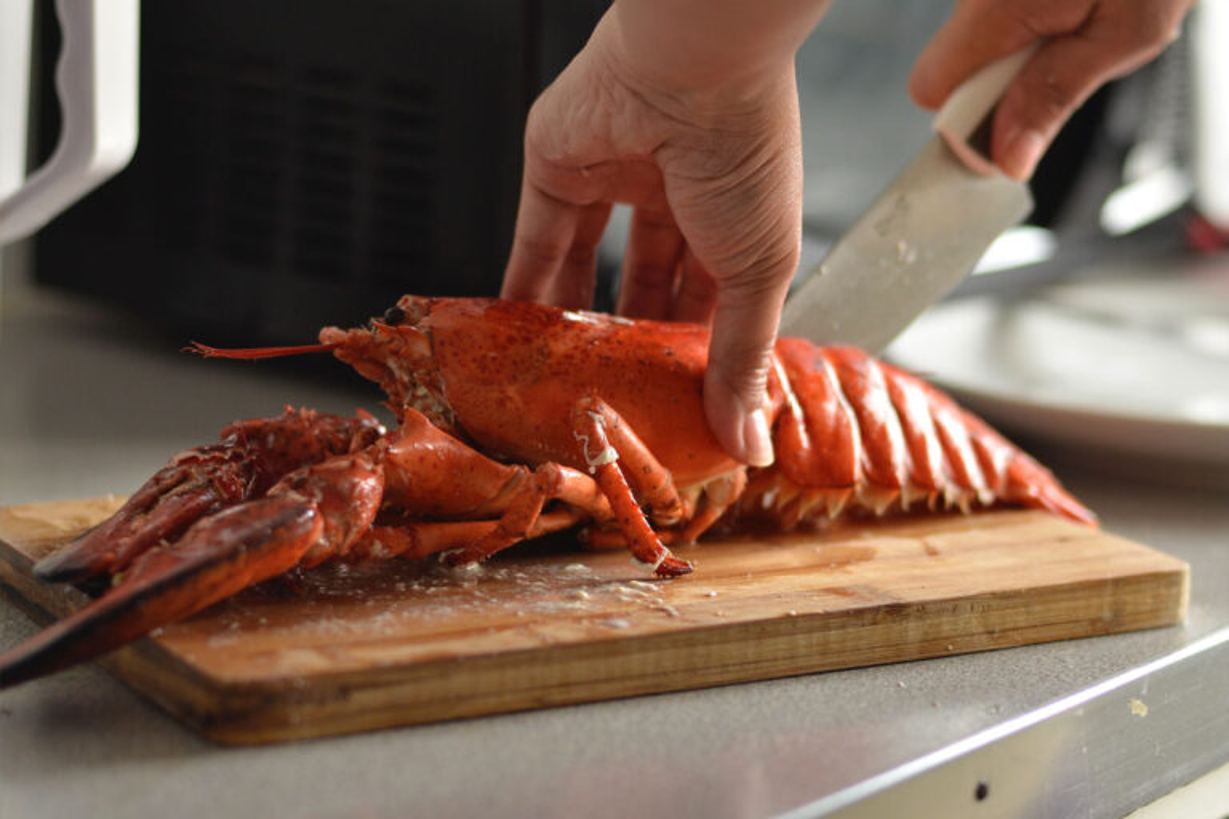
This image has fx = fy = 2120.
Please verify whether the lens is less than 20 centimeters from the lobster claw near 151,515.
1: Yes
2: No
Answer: 2
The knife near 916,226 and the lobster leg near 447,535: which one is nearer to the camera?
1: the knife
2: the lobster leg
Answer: 2
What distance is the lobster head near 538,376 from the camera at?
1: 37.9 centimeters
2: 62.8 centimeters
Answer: 2
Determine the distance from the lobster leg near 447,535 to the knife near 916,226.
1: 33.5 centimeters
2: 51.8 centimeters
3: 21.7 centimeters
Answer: 3
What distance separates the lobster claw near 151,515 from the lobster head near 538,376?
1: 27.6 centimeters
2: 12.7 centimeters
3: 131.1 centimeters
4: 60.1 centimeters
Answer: 2
